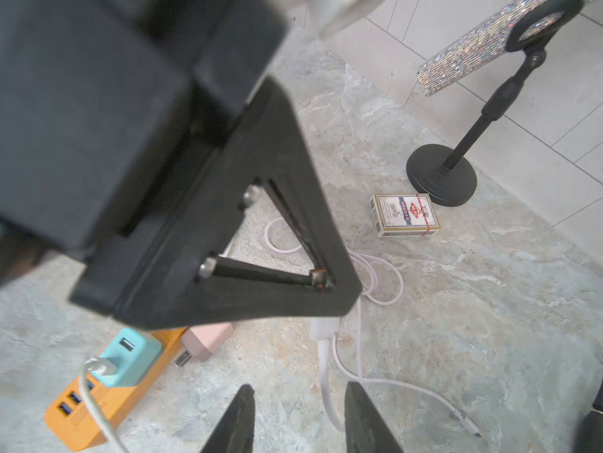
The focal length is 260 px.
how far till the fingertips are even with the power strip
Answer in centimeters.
7.3
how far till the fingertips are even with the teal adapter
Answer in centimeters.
9.2
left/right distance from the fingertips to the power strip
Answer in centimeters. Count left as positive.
+19.9
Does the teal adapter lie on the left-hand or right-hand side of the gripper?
left
